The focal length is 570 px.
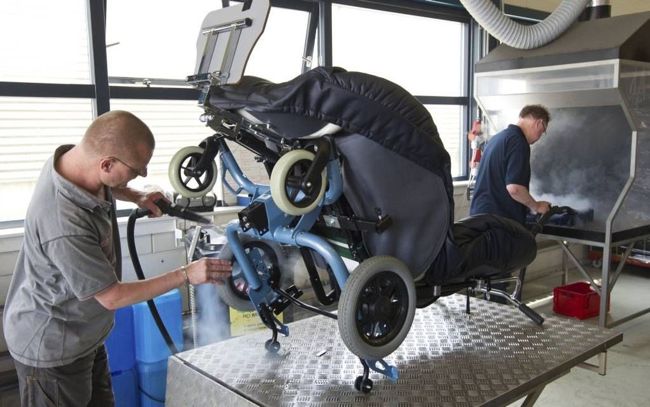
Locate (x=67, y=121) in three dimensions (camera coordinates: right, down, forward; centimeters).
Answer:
(-159, -51, 350)

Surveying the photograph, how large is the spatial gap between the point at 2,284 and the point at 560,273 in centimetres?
528

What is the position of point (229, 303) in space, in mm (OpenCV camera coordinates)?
(-390, 405, 2299)

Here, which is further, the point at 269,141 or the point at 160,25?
the point at 160,25

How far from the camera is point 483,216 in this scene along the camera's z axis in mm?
2289

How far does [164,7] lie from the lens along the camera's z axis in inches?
152

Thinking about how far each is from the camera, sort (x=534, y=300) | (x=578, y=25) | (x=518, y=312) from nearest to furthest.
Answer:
(x=518, y=312) < (x=578, y=25) < (x=534, y=300)

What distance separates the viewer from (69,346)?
1858mm

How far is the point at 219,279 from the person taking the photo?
2.02 metres

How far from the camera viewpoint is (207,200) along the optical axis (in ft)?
7.81

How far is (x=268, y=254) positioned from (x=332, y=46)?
116 inches

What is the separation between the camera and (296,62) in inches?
183

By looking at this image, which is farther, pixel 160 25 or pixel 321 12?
pixel 321 12

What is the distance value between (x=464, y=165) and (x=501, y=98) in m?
1.73

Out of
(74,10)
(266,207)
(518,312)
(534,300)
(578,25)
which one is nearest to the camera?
(266,207)

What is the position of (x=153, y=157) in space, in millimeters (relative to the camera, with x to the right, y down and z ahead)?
(-1163, -314, 3846)

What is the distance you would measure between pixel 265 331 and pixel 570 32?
3.13 meters

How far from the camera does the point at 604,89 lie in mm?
3801

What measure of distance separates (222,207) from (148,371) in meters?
1.30

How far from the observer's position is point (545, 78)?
421 centimetres

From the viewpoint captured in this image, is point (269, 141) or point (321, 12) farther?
point (321, 12)

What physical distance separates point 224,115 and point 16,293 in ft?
3.10

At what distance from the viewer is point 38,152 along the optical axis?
342 cm
